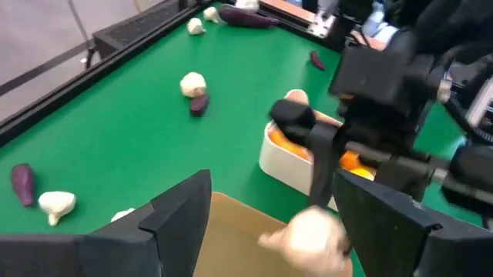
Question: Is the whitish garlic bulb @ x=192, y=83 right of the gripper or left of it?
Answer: left

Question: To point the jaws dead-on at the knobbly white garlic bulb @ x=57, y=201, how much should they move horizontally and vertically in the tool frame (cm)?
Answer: left: 23.8 cm; down: 11.2 cm

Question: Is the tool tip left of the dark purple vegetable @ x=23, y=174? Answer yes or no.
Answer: no

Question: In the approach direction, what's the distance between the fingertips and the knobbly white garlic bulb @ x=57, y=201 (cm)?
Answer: approx. 15.4 cm

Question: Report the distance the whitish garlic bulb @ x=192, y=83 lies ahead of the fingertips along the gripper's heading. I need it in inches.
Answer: approx. 14.2 in

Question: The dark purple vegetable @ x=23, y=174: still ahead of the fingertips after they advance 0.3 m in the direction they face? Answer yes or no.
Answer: no

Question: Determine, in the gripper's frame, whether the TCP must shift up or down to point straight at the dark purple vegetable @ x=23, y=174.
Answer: down

